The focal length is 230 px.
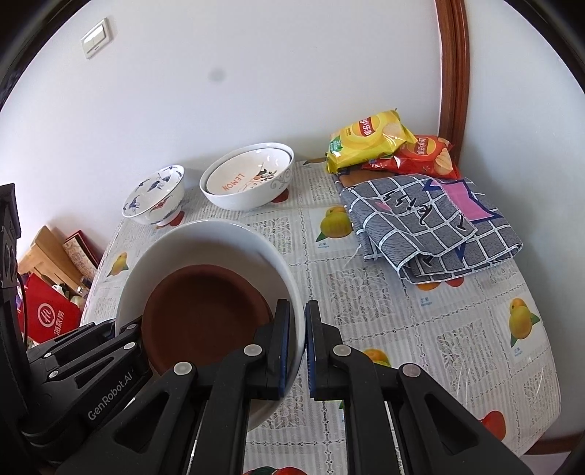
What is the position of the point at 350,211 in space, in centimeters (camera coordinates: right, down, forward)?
(8.1, -5.8, 34.0)

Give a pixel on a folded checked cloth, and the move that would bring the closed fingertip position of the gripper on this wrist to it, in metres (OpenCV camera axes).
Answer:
(431, 227), offset (0.199, -0.070, 0.164)

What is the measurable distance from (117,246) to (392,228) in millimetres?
621

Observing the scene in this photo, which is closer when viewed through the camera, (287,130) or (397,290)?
(397,290)

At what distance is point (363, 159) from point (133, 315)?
0.421m

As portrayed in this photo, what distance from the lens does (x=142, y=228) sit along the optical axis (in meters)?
0.477

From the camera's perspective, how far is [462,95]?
1.135ft

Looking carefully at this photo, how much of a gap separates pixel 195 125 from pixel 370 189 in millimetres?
419

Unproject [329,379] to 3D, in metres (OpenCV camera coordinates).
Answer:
(0.011, 0.044, 0.067)

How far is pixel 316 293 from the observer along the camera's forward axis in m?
0.295

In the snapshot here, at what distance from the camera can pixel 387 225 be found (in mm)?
267

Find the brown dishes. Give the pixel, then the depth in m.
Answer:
[201, 311], 0.118 m

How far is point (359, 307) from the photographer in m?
0.273

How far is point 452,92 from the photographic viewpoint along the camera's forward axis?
0.359 metres

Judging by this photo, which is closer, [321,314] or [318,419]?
[318,419]

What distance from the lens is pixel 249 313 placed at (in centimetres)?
11.4

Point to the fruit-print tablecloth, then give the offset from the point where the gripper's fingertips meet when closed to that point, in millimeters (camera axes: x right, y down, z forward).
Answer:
[402,329], offset (127, 61, 112)

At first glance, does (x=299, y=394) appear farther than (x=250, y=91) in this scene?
No

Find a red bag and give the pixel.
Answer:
(51, 314)

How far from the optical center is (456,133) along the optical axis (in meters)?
0.438

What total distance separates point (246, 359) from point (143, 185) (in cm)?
58.7
